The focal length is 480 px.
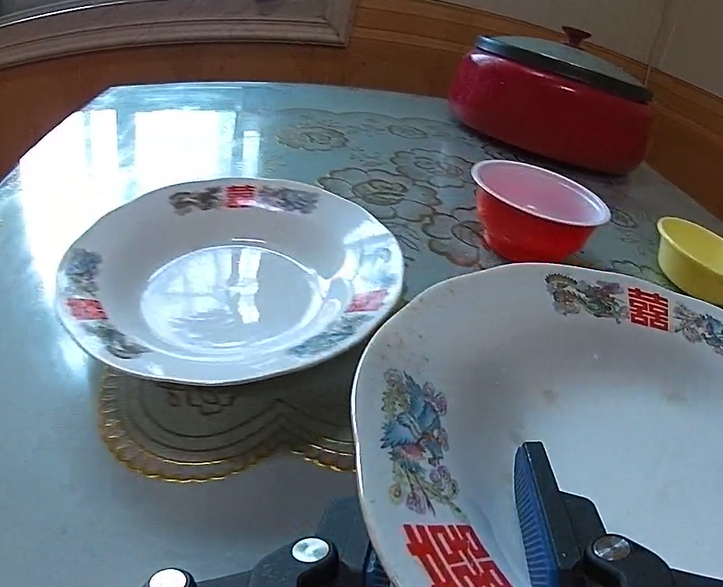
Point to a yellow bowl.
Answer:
(707, 259)

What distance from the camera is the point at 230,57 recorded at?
126.6 centimetres

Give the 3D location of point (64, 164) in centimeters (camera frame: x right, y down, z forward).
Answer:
(-33.8, -14.6, 44.6)

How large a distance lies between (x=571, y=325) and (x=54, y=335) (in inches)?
11.02

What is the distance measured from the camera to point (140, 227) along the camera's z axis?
29.4cm

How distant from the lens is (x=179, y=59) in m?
1.234

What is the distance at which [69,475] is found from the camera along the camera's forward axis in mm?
179

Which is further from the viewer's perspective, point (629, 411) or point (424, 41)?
point (424, 41)

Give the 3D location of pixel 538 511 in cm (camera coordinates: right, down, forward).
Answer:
(3.4, 4.4, 8.4)

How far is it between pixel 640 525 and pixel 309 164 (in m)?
0.445

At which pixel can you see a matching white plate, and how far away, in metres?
(228, 286), 0.285 metres

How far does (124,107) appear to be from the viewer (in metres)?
0.628

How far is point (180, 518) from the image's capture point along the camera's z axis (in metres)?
0.173

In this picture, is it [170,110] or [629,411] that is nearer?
[629,411]

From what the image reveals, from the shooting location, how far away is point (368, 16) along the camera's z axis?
49.59 inches

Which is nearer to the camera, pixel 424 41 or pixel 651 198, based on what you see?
pixel 651 198

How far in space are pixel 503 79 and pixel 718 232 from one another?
1.260 feet

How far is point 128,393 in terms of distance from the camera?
0.222 meters

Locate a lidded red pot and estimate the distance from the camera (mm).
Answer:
(551, 115), 579 mm

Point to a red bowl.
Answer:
[540, 209]

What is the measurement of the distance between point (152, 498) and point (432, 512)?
0.141m
